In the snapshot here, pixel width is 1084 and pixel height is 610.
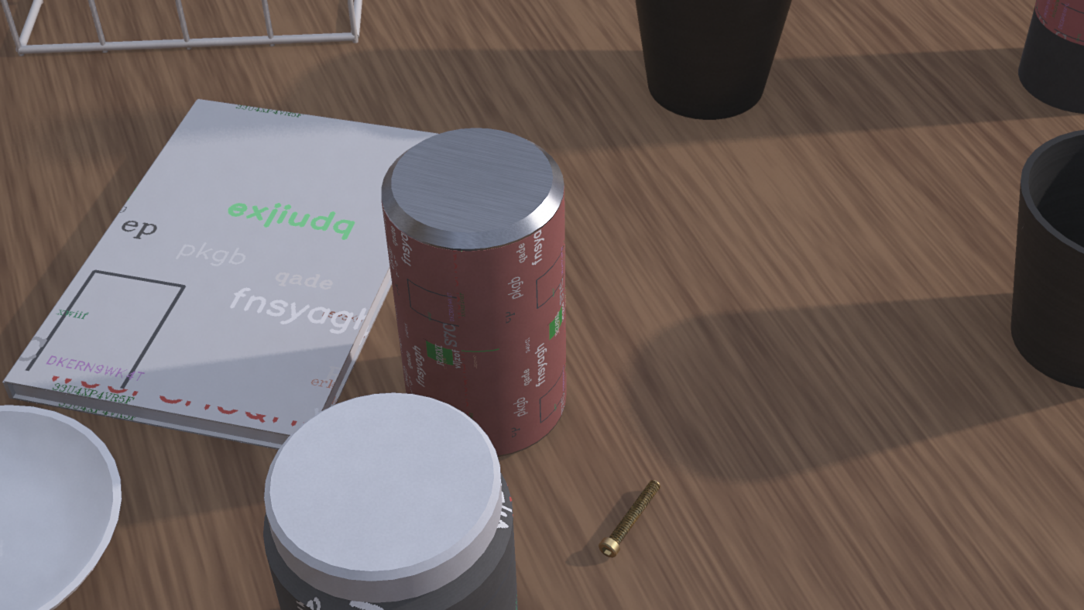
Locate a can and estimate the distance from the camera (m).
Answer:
[481, 279], 0.504 m

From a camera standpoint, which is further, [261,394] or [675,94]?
[675,94]

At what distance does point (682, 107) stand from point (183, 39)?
10.86 inches

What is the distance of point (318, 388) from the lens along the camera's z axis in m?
0.59

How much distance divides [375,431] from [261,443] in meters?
0.16

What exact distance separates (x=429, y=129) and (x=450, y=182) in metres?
0.23

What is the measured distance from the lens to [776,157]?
71.1 cm

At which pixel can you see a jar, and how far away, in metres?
[389, 511], 0.422 metres

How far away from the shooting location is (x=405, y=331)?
545 mm

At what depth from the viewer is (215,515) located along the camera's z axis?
1.842 feet

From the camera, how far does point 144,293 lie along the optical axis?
63.4 centimetres

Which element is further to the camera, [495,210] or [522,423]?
[522,423]

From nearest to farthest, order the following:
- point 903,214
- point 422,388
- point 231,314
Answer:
point 422,388 → point 231,314 → point 903,214

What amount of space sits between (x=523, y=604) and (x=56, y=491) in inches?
7.50

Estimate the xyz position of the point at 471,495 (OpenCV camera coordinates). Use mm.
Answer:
(-21, 57, 426)

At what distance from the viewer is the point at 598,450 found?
58.1cm

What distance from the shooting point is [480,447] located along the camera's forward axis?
0.44 meters

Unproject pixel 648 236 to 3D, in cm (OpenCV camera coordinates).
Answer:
(5.0, -3.2, 67.1)

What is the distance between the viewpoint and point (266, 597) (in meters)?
0.54
